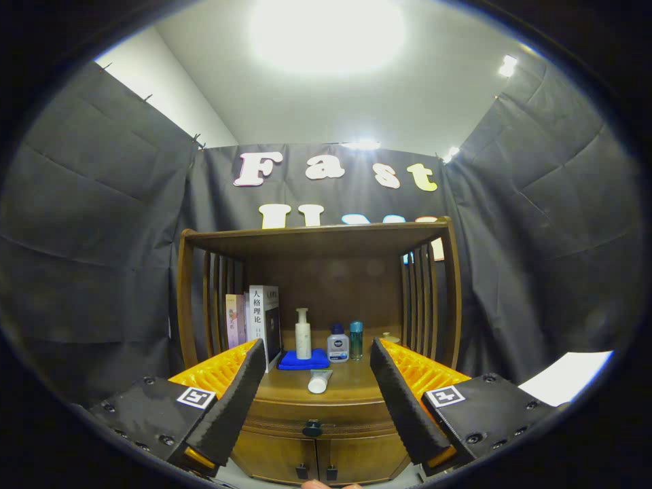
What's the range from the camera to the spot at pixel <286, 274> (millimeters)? 705 millimeters
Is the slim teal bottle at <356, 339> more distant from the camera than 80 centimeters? No
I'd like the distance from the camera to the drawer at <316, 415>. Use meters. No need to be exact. 0.29 meters
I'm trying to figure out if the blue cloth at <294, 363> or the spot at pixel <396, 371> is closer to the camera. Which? The spot at pixel <396, 371>
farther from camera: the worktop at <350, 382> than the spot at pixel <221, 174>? No
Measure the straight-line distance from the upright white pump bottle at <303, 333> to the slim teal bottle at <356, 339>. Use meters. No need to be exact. 0.15 meters
